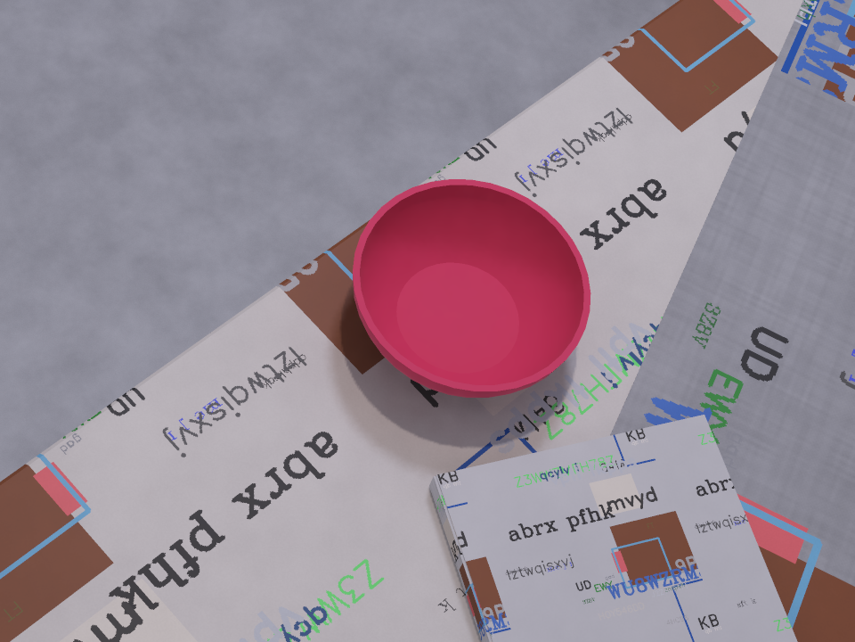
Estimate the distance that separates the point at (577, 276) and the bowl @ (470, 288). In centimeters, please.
Measured in 3D, the distance from the point at (577, 276) to the bowl @ (470, 288) is 5.0 cm.

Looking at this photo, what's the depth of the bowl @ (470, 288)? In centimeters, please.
The distance between the lens and the bowl @ (470, 288) is 83.7 cm.

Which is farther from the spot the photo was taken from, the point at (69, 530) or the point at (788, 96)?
Ranking the point at (69, 530) and the point at (788, 96) by depth, the farther comes out as the point at (788, 96).

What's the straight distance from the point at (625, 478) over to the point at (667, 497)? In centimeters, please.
Taking depth into account, the point at (625, 478) and the point at (667, 497) are 1.9 cm apart.

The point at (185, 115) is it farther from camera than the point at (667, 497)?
yes

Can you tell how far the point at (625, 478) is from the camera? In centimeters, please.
From the viewpoint of this photo, the point at (625, 478) is 79.8 cm away.

